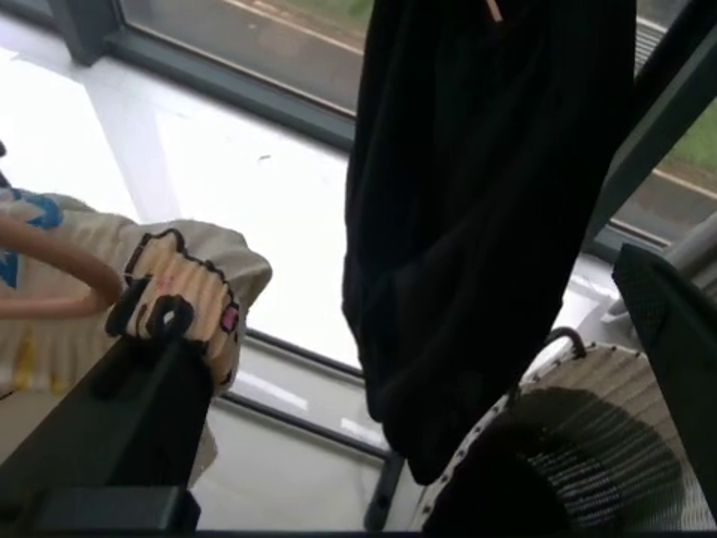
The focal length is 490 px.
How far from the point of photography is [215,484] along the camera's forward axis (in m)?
0.942

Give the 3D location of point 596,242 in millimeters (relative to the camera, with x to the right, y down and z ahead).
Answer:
(706, -77, 1377)

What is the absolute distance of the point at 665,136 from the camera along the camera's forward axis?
3.373 feet

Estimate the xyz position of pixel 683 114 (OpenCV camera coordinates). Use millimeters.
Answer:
(698, -332, 980)

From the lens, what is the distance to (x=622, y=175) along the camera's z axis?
3.734 ft

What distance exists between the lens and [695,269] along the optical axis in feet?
3.354

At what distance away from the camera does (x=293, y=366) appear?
1115 millimetres

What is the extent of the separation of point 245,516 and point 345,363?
0.372 m

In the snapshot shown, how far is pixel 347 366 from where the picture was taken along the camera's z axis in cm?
111.0

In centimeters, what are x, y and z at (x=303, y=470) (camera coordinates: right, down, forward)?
(-10.9, 40.8, 98.2)

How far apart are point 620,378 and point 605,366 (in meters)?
0.041

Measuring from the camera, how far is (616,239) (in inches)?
54.08

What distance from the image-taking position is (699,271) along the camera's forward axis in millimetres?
1010

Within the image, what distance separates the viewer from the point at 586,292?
1.369 metres

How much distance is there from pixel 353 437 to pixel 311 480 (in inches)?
4.83
